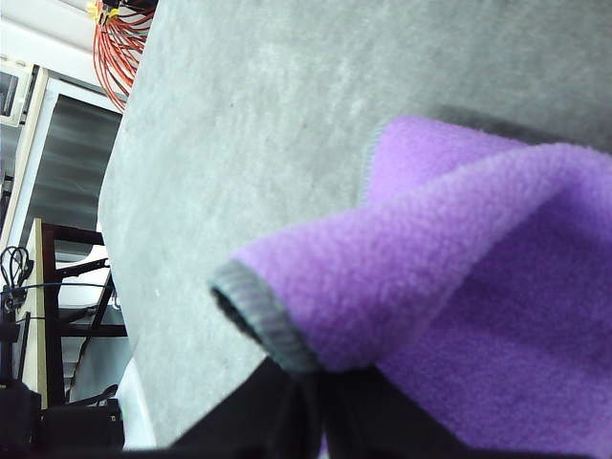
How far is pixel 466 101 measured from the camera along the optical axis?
16.2 centimetres

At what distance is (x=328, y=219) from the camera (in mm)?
96

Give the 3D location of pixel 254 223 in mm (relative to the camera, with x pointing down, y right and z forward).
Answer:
(-3, -37, 268)

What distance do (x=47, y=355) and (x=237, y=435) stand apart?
971 millimetres

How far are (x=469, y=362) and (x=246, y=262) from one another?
0.236 feet

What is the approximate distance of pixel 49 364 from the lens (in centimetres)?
84.7

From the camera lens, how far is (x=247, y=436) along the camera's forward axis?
6.9cm

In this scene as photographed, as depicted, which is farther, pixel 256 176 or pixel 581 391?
pixel 256 176

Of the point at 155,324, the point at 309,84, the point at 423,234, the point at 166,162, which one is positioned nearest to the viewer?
the point at 423,234

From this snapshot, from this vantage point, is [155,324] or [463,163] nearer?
[463,163]

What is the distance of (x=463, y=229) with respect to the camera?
95mm

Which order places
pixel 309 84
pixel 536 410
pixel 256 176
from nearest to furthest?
pixel 536 410
pixel 309 84
pixel 256 176

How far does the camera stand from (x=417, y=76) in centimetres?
18.4

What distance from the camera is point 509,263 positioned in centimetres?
11.9

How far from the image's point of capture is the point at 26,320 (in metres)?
0.984

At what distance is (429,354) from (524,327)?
0.026 m

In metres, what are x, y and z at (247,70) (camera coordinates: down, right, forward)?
(-0.114, -0.048, 0.314)

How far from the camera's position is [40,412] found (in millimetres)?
373

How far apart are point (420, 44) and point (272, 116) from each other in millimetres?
114

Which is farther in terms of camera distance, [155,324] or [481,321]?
[155,324]

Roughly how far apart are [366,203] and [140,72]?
1.644 feet

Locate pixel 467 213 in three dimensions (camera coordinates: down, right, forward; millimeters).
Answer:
(-3, 34, 96)

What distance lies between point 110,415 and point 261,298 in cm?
38.7
